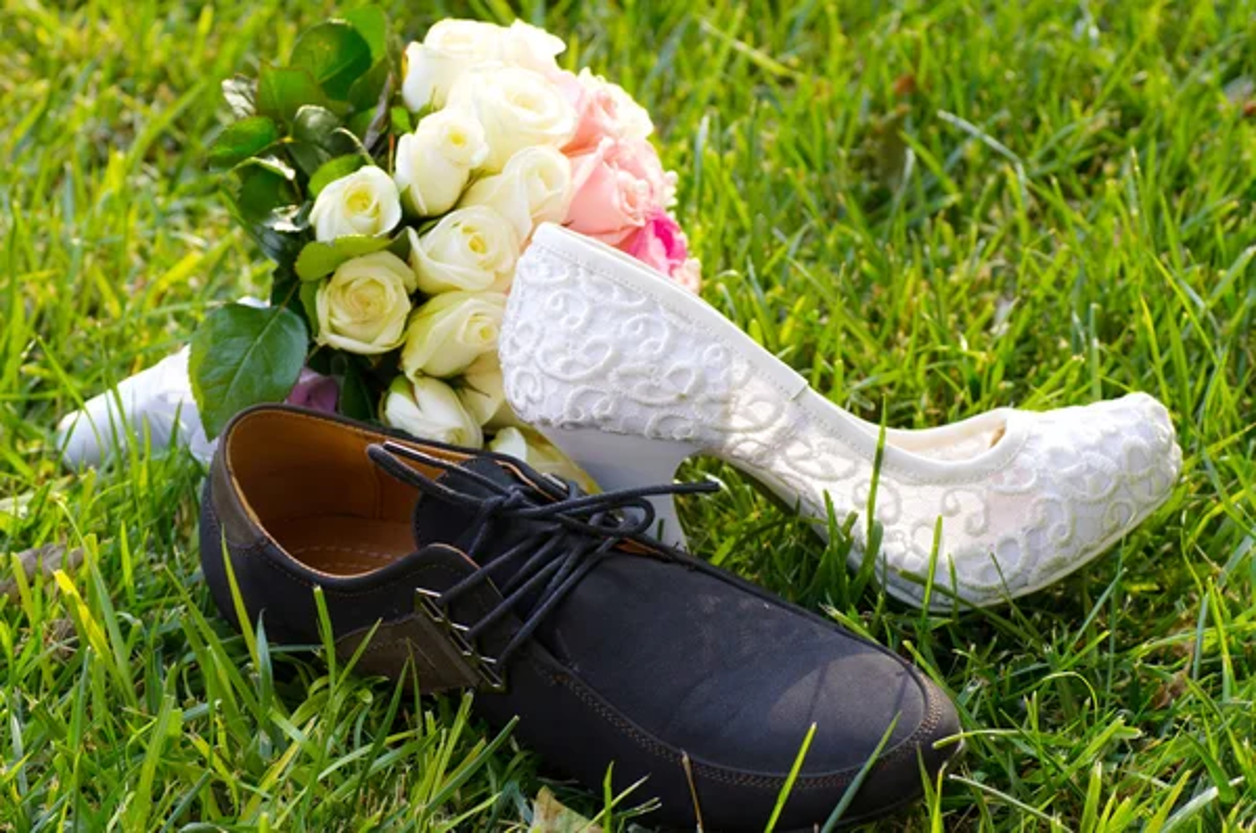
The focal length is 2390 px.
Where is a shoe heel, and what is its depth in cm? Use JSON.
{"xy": [629, 467], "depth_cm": 86.9}
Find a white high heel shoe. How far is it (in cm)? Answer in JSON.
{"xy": [809, 446], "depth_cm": 86.3}
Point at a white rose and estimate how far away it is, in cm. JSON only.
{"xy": [497, 42], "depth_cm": 92.6}
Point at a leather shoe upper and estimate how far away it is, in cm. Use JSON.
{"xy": [559, 620], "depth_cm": 80.1}
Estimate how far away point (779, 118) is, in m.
1.209
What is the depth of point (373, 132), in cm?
92.3
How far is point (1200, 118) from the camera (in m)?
1.165
